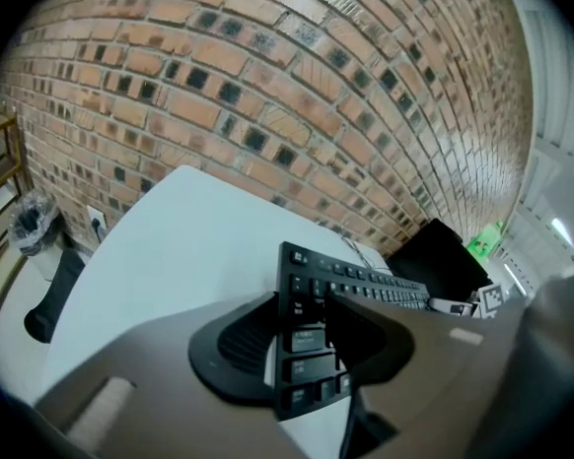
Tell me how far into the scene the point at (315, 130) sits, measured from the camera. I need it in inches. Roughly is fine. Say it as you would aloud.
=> Eleven inches.
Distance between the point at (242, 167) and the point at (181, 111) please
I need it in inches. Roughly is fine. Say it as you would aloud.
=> Seven inches.
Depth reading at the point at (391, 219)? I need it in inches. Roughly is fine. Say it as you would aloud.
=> Twenty inches.
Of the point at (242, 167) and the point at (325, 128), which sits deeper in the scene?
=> The point at (242, 167).
